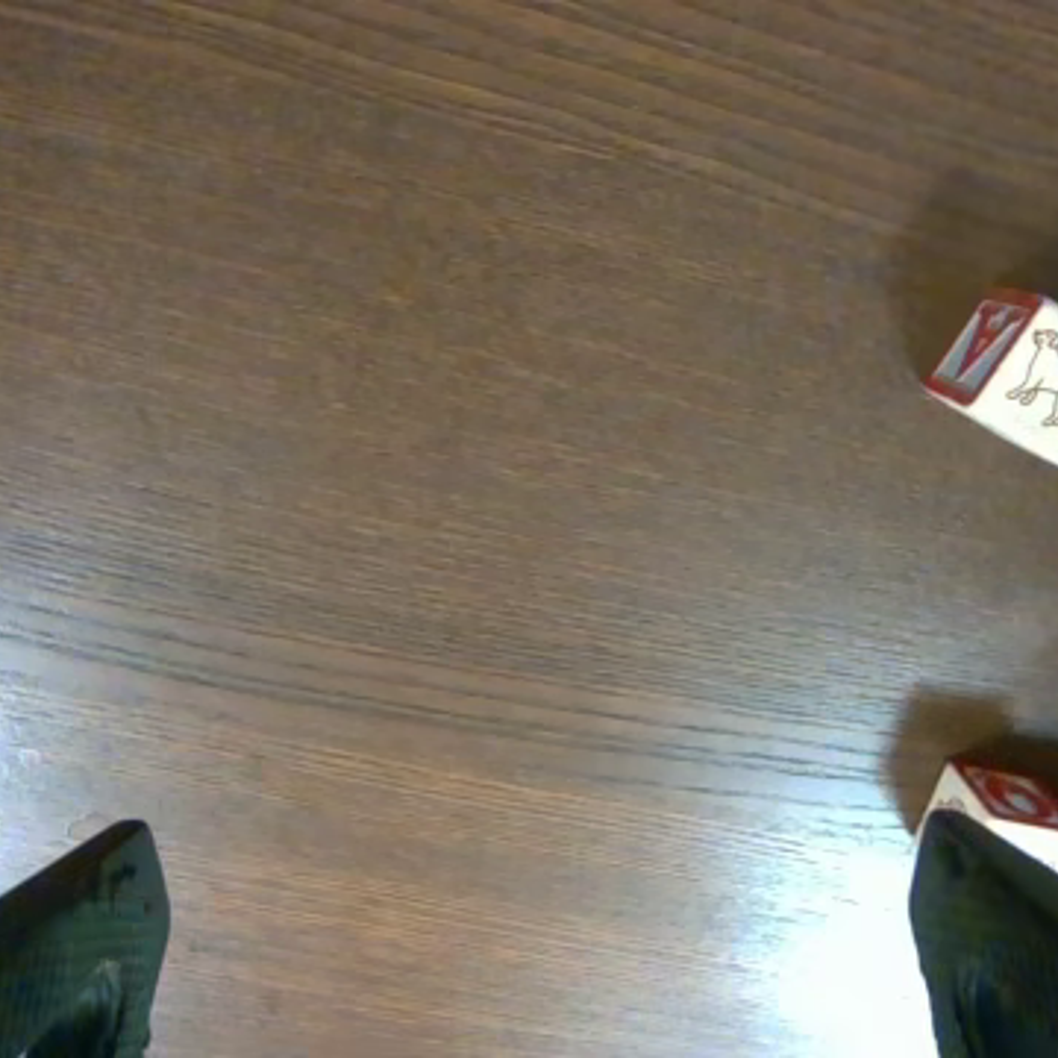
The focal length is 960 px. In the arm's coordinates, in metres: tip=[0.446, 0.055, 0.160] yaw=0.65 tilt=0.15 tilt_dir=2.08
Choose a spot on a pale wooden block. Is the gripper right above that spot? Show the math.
Pale wooden block: at (1035, 377)
Going straight down, the gripper lands at: (532, 468)
Error right in the image: about 0.116 m
Error up in the image: about 0.030 m
Image right, in the arm's axes = (cos(yaw), sin(yaw)) = (cos(0.65), sin(0.65)) = (0.796, 0.605)
Image up, in the arm's axes = (-sin(yaw), cos(yaw)) = (-0.605, 0.796)
Move = error right * image right + error up * image up = 0.116 * (0.796, 0.605) + 0.030 * (-0.605, 0.796) = (0.074, 0.094) m
Goal = tip + move = (0.446, 0.055) + (0.074, 0.094) = (0.520, 0.149) m
Distance to move = sqrt(0.074^2 + 0.094^2) = 0.120 m
Lined up (within 0.02 m)? 0.120 >= 0.02, so no
